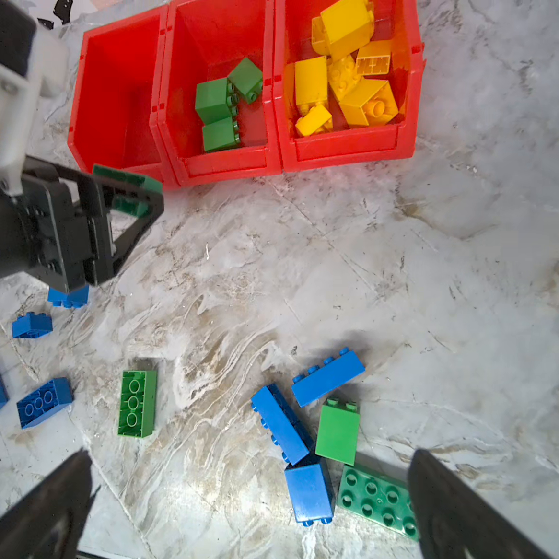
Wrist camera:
### If this photo were rotated 180 degrees, which would then sit nearer the top edge, the blue brick @ x=326, y=378 or the yellow lego @ x=374, y=56?
the blue brick

### If this photo were cut into a left photo and a right photo, which one, left or right, would the yellow lego @ x=374, y=56 mostly be missing from?
left

### Should someone behind the camera, looking the same way, grab the yellow lego @ x=374, y=56 with their right or left hand if they want to reach across their body?
left

### If this photo were flipped upside down, would the blue brick @ x=326, y=378 appear above the yellow lego @ x=374, y=56?
yes

